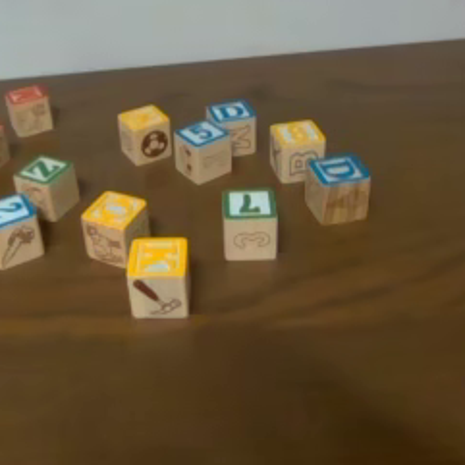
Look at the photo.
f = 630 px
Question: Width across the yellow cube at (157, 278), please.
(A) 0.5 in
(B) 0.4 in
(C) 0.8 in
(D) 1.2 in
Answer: D

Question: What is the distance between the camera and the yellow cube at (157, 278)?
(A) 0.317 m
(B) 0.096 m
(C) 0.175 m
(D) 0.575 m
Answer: A

